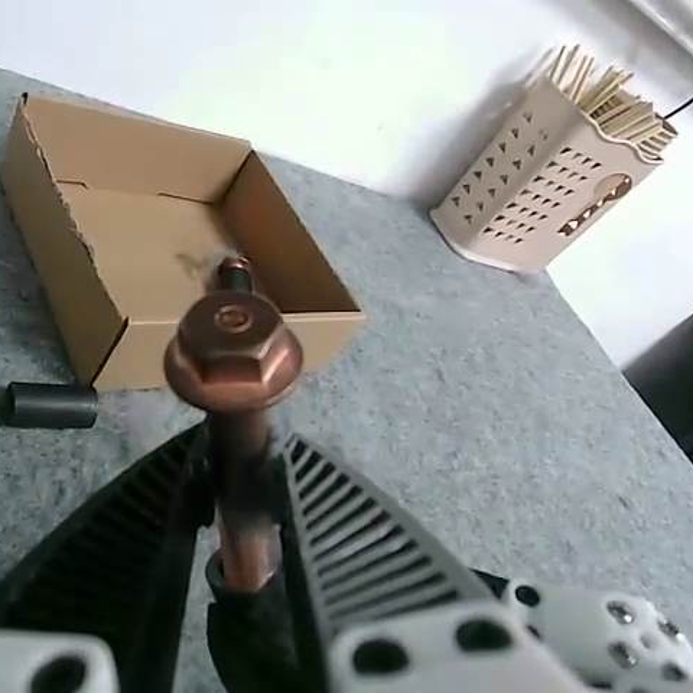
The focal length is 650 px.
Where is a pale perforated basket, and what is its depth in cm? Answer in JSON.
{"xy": [550, 173], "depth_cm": 54.0}
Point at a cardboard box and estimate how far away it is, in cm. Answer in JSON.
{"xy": [130, 202], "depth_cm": 39.9}
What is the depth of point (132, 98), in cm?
46.7
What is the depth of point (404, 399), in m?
0.41
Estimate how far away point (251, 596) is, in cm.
13.8
